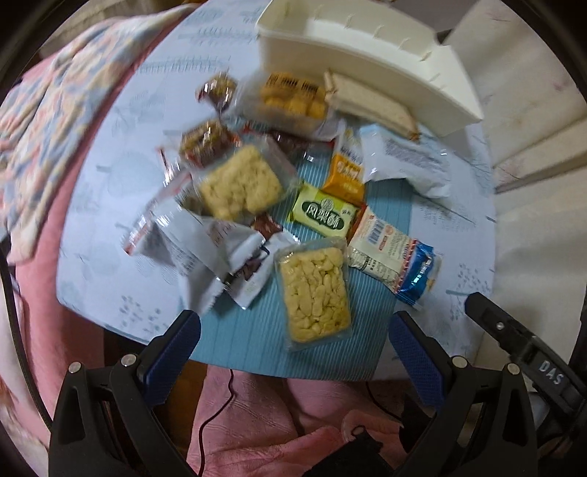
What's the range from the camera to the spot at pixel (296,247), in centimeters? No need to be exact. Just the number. 22
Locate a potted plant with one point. No potted plant in view
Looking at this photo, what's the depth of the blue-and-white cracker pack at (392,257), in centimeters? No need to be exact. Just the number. 24
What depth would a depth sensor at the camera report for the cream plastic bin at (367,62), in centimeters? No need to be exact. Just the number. 16
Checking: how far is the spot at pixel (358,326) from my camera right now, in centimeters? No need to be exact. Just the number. 25
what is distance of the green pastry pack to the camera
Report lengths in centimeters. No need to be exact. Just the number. 22
